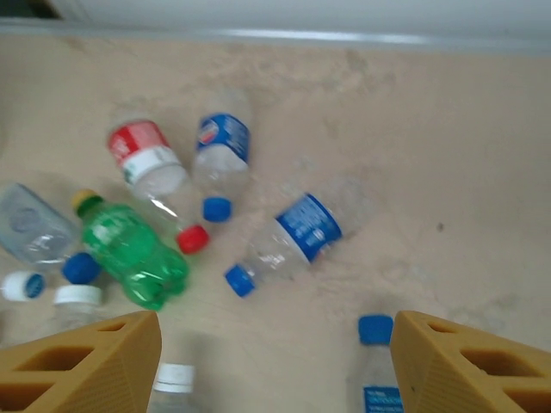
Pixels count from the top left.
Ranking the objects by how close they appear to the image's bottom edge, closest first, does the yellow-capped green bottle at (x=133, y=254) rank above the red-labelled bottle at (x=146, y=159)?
yes
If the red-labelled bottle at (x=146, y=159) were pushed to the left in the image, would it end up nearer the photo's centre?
no
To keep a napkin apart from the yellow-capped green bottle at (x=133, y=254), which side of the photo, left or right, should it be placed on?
right
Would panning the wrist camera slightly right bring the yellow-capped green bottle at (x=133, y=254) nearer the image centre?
no
